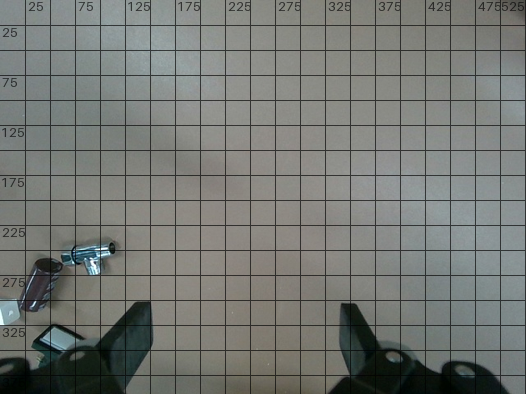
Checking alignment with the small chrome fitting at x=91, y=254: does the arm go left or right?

left

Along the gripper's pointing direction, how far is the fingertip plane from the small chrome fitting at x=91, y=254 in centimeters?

roughly 20.9cm

